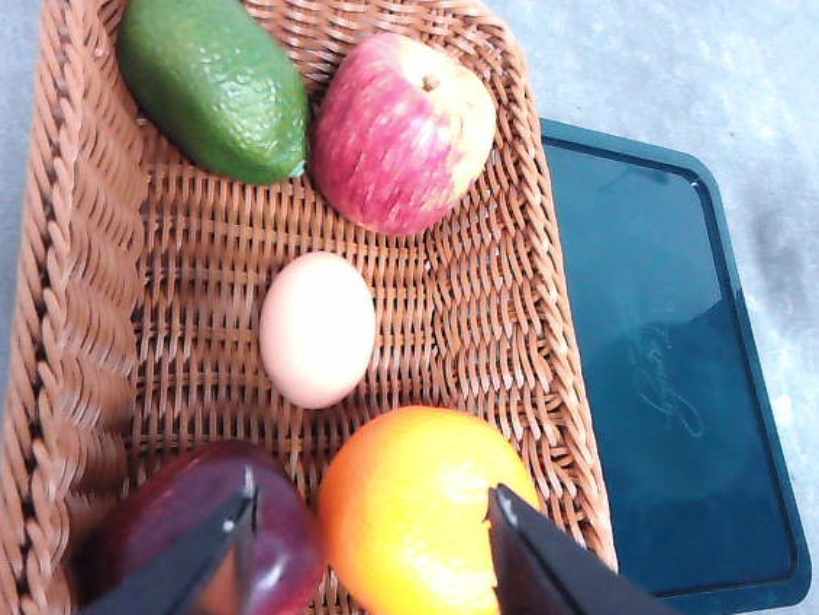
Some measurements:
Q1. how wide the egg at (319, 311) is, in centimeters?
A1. 4.3 centimeters

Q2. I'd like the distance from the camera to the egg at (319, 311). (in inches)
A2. 9.4 inches

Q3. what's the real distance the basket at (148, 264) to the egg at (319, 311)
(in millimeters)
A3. 73 millimeters

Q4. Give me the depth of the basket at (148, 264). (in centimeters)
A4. 25.7 centimeters

